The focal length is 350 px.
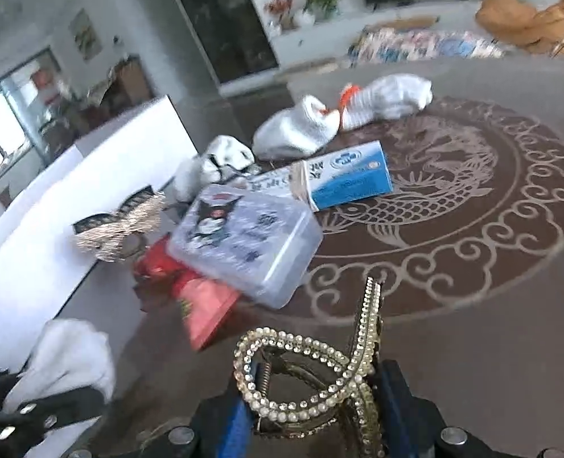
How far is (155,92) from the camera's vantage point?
4.258 metres

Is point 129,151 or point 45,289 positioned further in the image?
point 129,151

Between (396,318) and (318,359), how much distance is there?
0.079 metres

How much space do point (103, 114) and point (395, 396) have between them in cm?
475.6

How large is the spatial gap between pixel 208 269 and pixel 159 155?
0.293m

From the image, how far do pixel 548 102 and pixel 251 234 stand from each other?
0.355m

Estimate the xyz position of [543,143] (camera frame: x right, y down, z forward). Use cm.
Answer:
(22.3, -8.5, 23.7)

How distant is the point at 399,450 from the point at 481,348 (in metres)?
0.098

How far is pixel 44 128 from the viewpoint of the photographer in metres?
4.107

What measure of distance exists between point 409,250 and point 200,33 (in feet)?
12.717

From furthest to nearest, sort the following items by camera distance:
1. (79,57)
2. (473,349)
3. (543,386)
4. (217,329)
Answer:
(79,57) → (217,329) → (473,349) → (543,386)

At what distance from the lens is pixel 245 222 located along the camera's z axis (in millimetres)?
212

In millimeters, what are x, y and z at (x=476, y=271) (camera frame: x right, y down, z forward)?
(107, 21, 173)

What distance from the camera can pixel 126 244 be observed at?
29.8cm

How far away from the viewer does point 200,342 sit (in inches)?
8.17

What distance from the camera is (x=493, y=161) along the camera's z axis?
241 mm

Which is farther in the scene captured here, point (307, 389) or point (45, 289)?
point (45, 289)

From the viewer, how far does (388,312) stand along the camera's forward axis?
6.95 inches

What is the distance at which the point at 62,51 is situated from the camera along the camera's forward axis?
4151 mm

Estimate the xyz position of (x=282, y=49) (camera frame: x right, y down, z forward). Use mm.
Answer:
(-35, -1718, 3029)

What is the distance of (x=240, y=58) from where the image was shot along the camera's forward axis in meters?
3.325

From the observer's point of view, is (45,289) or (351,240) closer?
(351,240)

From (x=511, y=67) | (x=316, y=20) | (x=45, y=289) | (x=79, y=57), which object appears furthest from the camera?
(x=79, y=57)
